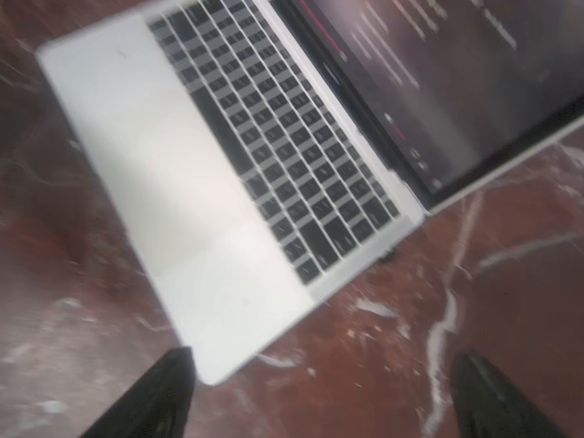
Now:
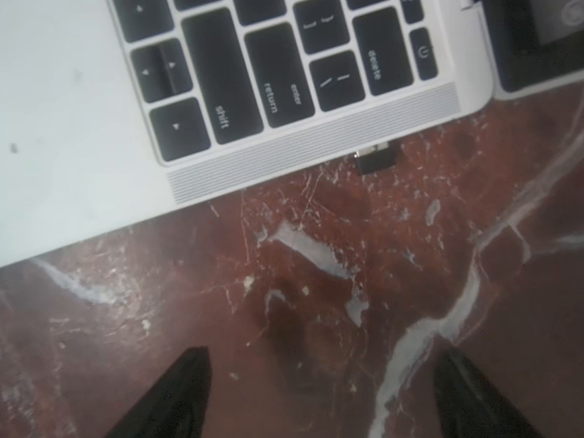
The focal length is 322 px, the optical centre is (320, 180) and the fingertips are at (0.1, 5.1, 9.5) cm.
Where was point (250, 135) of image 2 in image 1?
[336, 264]
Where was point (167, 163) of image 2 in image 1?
[306, 287]
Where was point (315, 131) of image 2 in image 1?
[361, 253]
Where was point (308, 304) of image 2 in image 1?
[381, 335]
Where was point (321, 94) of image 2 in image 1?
[358, 237]
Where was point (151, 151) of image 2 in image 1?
[298, 283]
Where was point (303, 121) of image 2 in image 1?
[355, 250]
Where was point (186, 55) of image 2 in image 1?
[302, 241]
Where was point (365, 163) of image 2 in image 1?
[383, 259]
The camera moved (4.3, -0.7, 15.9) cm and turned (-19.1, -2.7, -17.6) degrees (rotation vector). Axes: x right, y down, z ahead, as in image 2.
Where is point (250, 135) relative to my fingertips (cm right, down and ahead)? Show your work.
Same point in image 1: (336, 264)
Lens distortion: small
With the camera's turn undone = (336, 264) rotated by (19.1, 2.7, 17.6) degrees = (341, 160)
Disparity in x = 341 - 250 = 91 px
Pixels from centre = 341 - 320 = 21 px
Depth = (focal length * move right - pixels from centre * move ahead) / disparity = (322 * 4.3 - 21 * 15.9) / 91 = (1384.6 - 333.9) / 91 = 1050.7 / 91 = 11.5 cm
Right of the camera = (x - centre x) * depth / focal length = (250 - 320) * 11.5 / 322 = -2.5 cm
Down from the camera = (y - centre y) * depth / focal length = (135 - 180) * 11.5 / 322 = -1.6 cm
From the fingertips = (right, down, depth) - fingertips = (-2.5, -1.6, 11.5) - (0.1, 5.1, 9.5) = (-2.6, -6.7, 2.0) cm
Between the fingers? no
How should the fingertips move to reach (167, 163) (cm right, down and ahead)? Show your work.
Same point in image 1: (306, 287)
Lens distortion: small
With the camera's turn undone = (306, 287) rotated by (19.1, 2.7, 17.6) degrees = (307, 171)
Disparity in x = 307 - 167 = 140 px
Pixels from centre = 307 - 320 = -13 px
Depth = (focal length * move right - pixels from centre * move ahead) / disparity = (322 * 4.3 - (-13) * 15.9) / 140 = (1384.6 - (-206.7)) / 140 = 1591.3 / 140 = 11.4 cm
Right of the camera = (x - centre x) * depth / focal length = (167 - 320) * 11.4 / 322 = -5.4 cm
Down from the camera = (y - centre y) * depth / focal length = (163 - 180) * 11.4 / 322 = -0.6 cm
From the fingertips = (right, down, depth) - fingertips = (-5.4, -0.6, 11.4) - (0.1, 5.1, 9.5) = (-5.5, -5.7, 1.9) cm
Between the fingers? no
